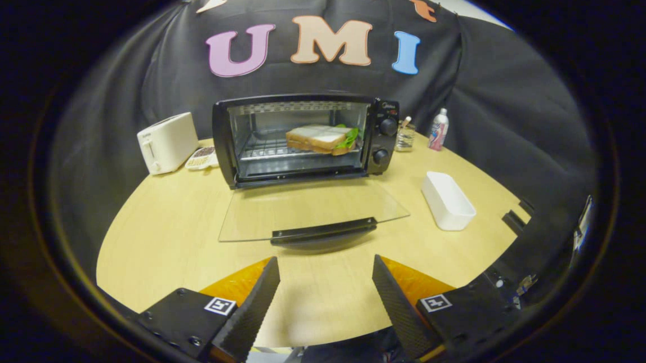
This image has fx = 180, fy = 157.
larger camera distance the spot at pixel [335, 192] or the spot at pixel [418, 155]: spot at pixel [418, 155]
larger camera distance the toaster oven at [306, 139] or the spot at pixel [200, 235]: toaster oven at [306, 139]
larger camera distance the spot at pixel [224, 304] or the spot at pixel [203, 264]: spot at pixel [203, 264]
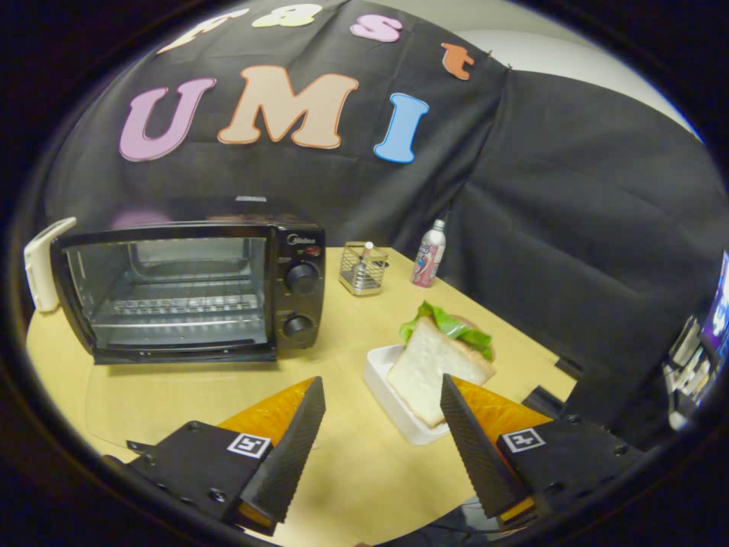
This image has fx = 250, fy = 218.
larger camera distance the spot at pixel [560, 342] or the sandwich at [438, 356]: spot at pixel [560, 342]
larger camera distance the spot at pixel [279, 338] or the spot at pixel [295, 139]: spot at pixel [295, 139]
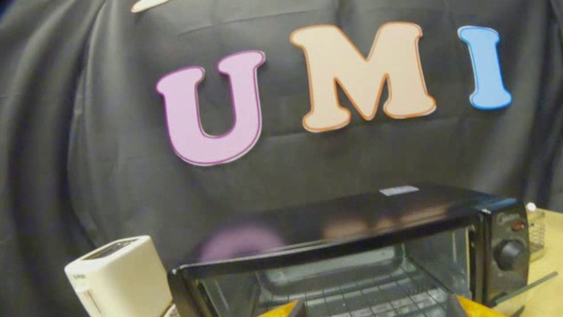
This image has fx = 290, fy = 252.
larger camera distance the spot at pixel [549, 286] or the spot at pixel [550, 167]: spot at pixel [550, 167]
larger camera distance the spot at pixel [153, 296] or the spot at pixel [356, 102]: spot at pixel [356, 102]
